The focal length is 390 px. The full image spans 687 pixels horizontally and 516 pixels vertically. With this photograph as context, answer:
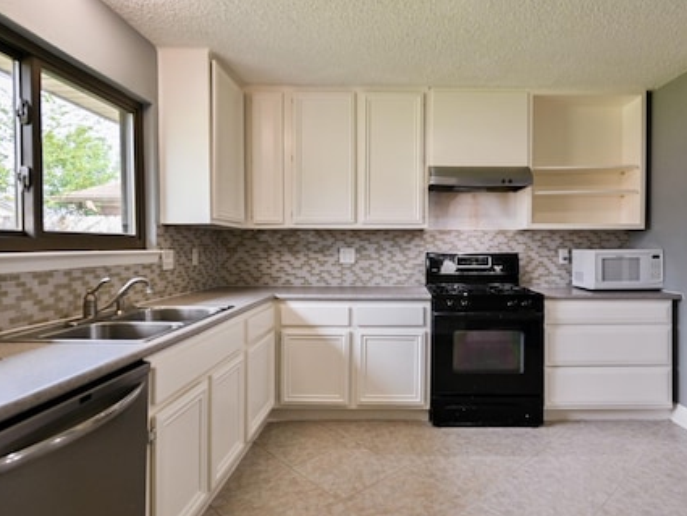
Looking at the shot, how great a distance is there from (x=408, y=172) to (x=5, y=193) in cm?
212

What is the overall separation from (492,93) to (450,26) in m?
0.93

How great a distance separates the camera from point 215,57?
2.50 meters

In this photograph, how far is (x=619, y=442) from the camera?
216cm

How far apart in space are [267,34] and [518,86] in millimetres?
1724

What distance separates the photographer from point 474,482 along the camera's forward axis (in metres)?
1.88

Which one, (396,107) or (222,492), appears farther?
(396,107)

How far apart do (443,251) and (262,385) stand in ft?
5.42

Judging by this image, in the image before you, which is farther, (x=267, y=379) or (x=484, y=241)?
(x=484, y=241)

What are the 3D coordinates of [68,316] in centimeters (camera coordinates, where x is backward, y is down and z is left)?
(-183, 24, 113)

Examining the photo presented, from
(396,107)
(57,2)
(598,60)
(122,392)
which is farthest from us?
(396,107)

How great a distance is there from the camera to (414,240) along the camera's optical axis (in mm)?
3081

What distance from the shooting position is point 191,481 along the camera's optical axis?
164 centimetres

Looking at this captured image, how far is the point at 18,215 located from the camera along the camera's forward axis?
5.65ft

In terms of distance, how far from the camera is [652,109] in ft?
8.47

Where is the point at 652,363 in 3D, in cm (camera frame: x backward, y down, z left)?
(-234, 71, -208)

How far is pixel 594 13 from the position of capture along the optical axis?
5.67ft

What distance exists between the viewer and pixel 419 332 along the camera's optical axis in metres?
2.54

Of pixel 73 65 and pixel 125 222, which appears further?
pixel 125 222

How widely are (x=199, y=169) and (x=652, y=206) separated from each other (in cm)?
314

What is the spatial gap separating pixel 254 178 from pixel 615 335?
274 centimetres

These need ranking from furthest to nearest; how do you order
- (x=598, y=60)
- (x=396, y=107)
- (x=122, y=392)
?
1. (x=396, y=107)
2. (x=598, y=60)
3. (x=122, y=392)

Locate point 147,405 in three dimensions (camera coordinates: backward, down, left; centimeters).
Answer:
(-136, 47, 61)
